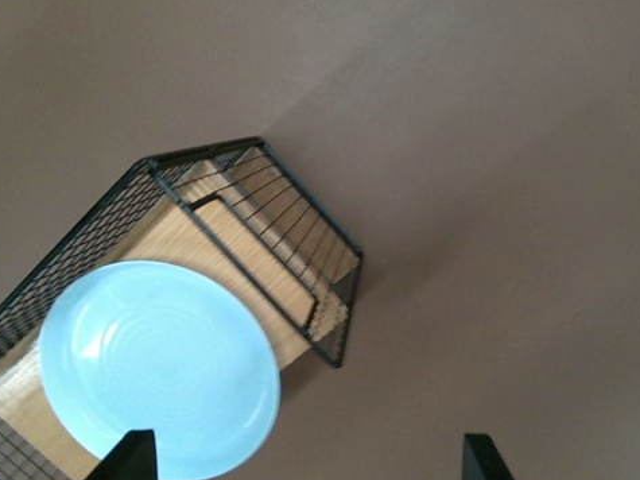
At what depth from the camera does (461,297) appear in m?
0.53

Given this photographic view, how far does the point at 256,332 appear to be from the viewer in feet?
1.21

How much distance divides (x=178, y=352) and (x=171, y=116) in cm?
25.6

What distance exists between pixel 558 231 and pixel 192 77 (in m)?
0.39

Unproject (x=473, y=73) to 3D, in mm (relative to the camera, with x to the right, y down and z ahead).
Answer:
(142, -154, 479)

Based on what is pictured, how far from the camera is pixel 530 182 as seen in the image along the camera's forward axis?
49.4 centimetres

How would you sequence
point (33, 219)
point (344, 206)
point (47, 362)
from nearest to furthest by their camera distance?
1. point (47, 362)
2. point (344, 206)
3. point (33, 219)

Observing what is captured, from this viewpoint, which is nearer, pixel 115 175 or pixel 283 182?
pixel 283 182

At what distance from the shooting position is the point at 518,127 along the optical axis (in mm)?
484

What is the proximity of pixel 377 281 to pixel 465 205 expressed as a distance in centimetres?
11.7

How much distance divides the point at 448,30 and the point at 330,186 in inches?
7.12

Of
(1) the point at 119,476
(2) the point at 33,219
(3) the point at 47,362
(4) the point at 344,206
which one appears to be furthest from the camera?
(2) the point at 33,219

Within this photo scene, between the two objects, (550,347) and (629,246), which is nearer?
(629,246)

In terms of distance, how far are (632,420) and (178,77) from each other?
23.36 inches

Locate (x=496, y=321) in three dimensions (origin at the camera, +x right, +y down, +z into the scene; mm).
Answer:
(185, 85, 533)

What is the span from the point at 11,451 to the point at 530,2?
765 millimetres

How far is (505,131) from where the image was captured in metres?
0.49

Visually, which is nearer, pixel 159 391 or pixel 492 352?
pixel 159 391

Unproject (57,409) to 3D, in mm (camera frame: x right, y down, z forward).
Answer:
(-190, 123, 382)

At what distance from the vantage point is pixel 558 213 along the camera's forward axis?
1.633 ft

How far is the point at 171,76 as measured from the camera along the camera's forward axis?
51.9cm

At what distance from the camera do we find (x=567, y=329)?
524mm

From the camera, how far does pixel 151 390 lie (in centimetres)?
38.8
